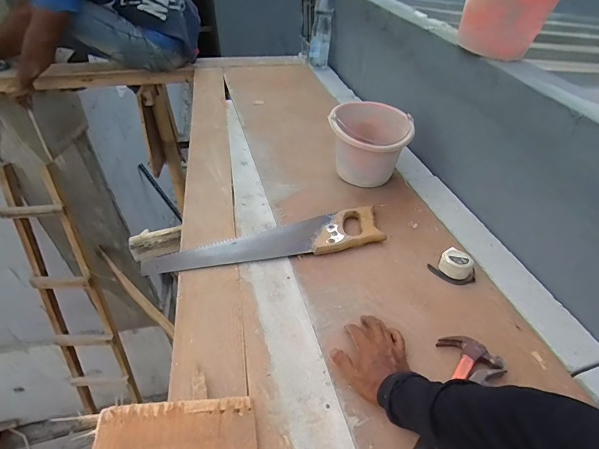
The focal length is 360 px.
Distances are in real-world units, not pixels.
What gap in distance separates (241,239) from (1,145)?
184.9cm

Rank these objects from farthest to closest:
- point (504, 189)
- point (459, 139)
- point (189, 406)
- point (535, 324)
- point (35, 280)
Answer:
point (35, 280) > point (459, 139) > point (504, 189) > point (535, 324) > point (189, 406)

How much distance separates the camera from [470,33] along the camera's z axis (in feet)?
2.82

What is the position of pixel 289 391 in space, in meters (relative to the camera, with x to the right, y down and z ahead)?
(-0.014, 0.269, 0.585)

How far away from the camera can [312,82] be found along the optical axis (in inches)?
58.77

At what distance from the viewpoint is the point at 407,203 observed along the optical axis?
97.0 cm

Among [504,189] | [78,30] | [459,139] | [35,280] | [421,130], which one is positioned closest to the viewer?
[504,189]

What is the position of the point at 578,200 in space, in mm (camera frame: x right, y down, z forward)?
(519, -45, 636)

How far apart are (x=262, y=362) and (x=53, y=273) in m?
2.34

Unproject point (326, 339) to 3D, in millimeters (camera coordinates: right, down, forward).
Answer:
(51, 208, 653)

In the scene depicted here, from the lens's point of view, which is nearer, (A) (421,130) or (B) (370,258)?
(B) (370,258)

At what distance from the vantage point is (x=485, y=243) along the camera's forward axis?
0.84 metres

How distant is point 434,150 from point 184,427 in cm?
93.3

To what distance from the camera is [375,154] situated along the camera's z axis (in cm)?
90.9

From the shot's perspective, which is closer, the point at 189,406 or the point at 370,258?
the point at 189,406

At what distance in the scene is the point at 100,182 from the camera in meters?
2.28

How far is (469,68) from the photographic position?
2.836ft

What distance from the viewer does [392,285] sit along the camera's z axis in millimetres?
745

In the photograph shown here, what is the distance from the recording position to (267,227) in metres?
0.88

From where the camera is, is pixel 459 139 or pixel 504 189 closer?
pixel 504 189

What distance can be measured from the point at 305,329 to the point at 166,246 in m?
0.49

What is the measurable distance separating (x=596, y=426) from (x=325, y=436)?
356mm

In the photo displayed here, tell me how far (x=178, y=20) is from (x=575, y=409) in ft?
5.83
